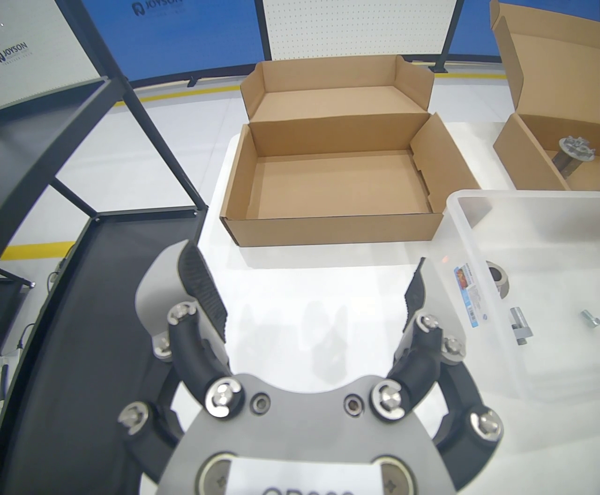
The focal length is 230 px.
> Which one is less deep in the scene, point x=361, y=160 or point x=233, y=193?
Point x=233, y=193 sits closer.
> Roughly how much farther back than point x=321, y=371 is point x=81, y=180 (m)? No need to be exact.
It's 1.04 m farther away.
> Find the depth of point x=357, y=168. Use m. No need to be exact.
Close to 0.40 m.
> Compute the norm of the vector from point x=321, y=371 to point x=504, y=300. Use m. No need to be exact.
Roughly 0.24 m in a straight line.
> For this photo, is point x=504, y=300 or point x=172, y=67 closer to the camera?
I'd say point x=504, y=300.
